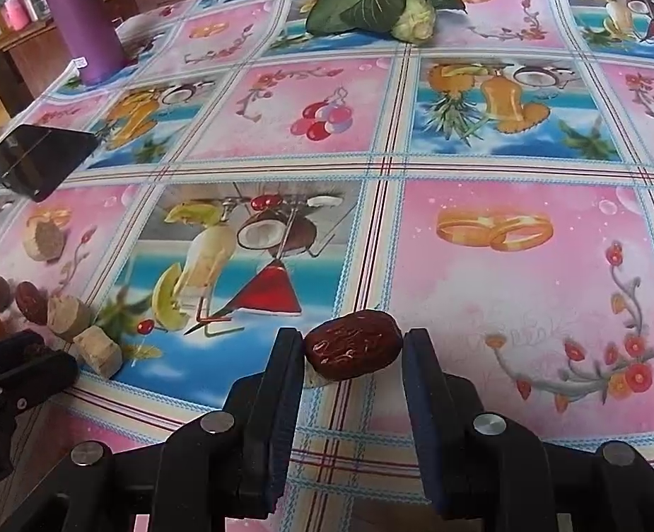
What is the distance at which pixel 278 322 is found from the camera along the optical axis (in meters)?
0.18

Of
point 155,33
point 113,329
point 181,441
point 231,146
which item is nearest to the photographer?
point 181,441

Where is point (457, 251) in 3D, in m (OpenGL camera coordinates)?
(0.057, 0.006, -0.184)

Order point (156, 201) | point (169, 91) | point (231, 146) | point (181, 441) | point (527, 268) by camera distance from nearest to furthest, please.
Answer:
point (181, 441), point (527, 268), point (156, 201), point (231, 146), point (169, 91)

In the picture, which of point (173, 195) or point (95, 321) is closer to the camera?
point (95, 321)

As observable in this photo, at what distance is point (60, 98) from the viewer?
1.400 feet

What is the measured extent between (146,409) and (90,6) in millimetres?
444

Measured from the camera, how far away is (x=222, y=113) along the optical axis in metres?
0.30

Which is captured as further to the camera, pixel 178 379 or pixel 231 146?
pixel 231 146

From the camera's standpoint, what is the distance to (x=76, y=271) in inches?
8.97

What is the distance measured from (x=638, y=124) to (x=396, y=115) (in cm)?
15.9

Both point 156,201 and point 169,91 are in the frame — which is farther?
point 169,91

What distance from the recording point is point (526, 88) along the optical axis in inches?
10.01

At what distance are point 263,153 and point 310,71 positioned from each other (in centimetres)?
10.7

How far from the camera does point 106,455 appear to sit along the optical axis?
71 mm

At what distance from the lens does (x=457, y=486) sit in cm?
6.9

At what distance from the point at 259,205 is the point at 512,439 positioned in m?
0.18

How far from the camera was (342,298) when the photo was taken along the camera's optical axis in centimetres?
18.2

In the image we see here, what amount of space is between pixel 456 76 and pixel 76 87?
0.45 m

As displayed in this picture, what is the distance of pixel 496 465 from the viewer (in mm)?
70

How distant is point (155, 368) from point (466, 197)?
0.17 m

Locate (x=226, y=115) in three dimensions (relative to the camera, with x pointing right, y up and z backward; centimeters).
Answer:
(-7.5, 10.9, -30.0)

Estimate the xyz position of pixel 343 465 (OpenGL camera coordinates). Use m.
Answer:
(0.005, -0.069, -0.139)
